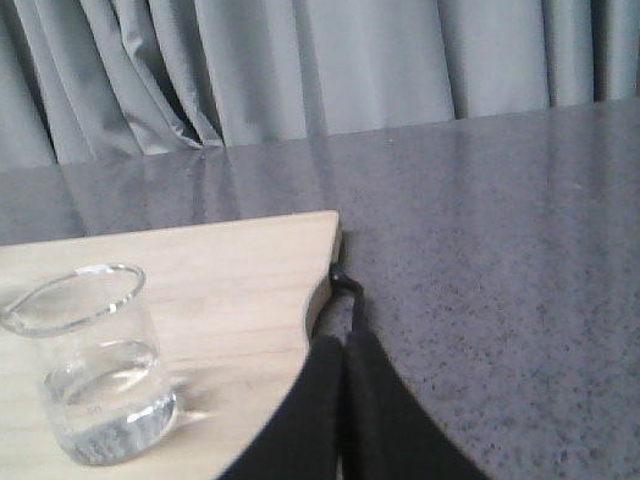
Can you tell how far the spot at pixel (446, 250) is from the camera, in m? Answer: about 0.383 m
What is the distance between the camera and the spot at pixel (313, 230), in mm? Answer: about 403 mm
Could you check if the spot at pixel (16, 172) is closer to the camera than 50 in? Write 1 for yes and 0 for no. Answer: 1
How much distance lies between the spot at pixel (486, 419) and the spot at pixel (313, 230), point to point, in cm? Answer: about 19.6 cm
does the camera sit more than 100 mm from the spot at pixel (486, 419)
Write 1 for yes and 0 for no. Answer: 1
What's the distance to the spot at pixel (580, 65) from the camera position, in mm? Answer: about 675 mm
